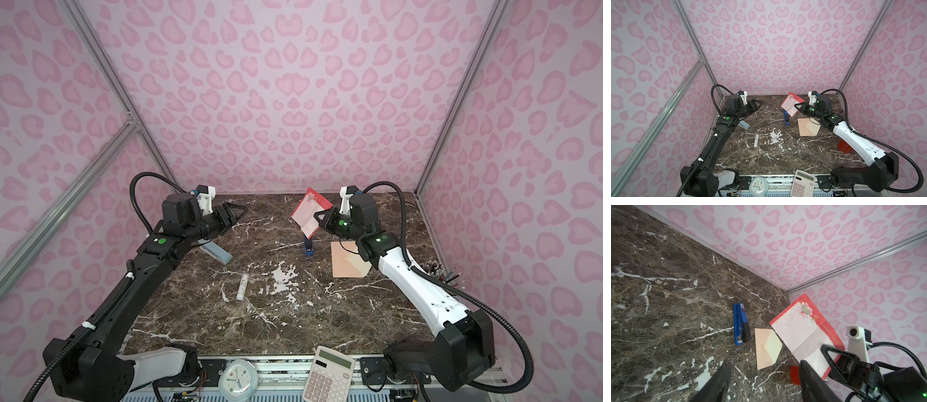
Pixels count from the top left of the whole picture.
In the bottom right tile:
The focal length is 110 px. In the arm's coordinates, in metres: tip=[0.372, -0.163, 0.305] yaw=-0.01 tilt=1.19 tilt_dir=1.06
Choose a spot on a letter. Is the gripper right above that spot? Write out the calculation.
Letter: at (802, 331)
Where the gripper would land: (667, 367)
Error right in the image ≈ 0.176 m
Error up in the image ≈ 0.069 m
Image right, in the arm's axes = (cos(yaw), sin(yaw)) = (cos(-0.01), sin(-0.01)) = (1.000, -0.010)
Image up, in the arm's axes = (-sin(yaw), cos(yaw)) = (0.010, 1.000)
Move = error right * image right + error up * image up = 0.176 * (1.000, -0.010) + 0.069 * (0.010, 1.000) = (0.177, 0.067) m
Target = tip + move = (0.372, -0.163) + (0.177, 0.067) = (0.549, -0.096) m
Distance to move = sqrt(0.177^2 + 0.067^2) = 0.189 m
Lined up (within 0.02 m)? 0.189 >= 0.02, so no
